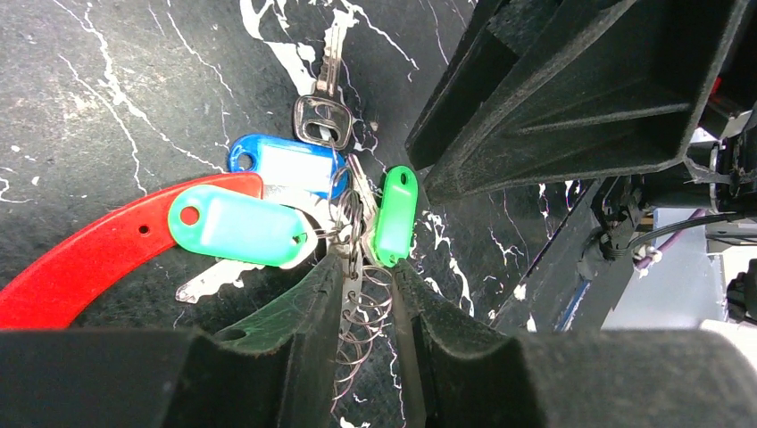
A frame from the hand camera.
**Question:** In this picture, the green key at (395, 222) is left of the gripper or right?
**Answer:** right

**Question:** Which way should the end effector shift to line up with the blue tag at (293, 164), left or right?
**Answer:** left

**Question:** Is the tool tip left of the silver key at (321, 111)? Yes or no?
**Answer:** no

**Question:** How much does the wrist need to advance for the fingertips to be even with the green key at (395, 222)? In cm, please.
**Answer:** 3.3 centimeters

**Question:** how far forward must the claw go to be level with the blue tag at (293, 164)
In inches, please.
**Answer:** 1.1 inches

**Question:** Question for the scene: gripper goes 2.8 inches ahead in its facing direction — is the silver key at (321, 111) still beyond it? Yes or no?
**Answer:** no

